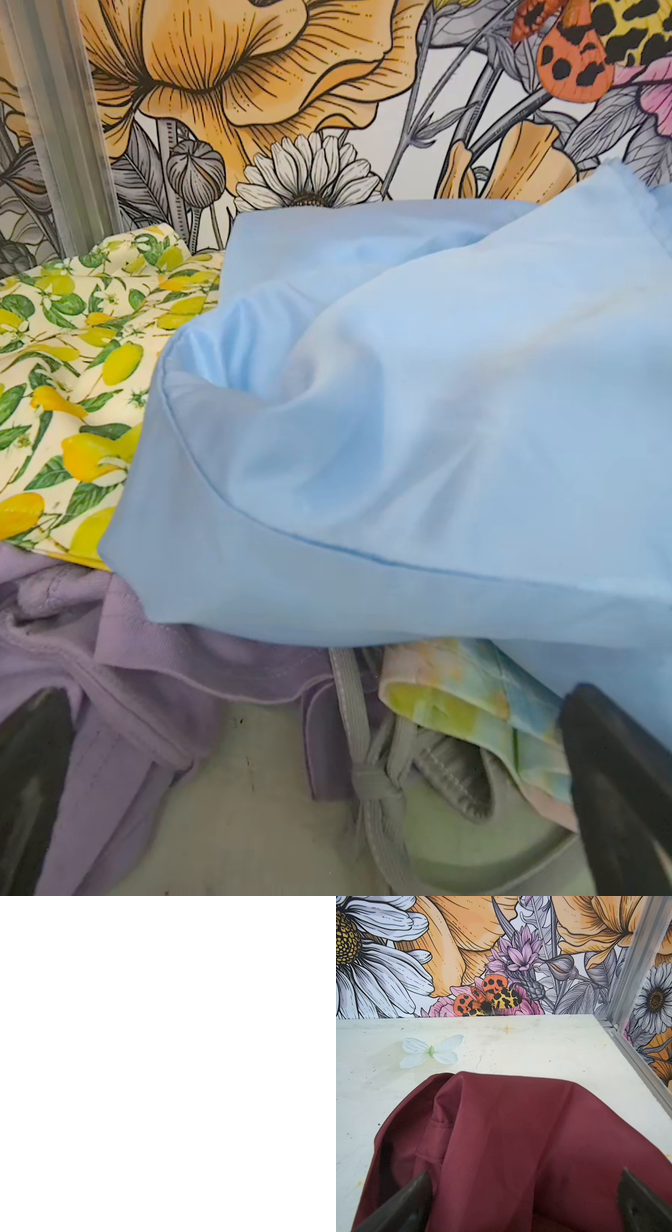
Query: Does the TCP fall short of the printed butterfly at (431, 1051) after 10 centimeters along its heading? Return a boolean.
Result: True
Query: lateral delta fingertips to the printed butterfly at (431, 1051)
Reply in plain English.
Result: Roughly 15 centimeters to the left for the printed butterfly at (431, 1051).
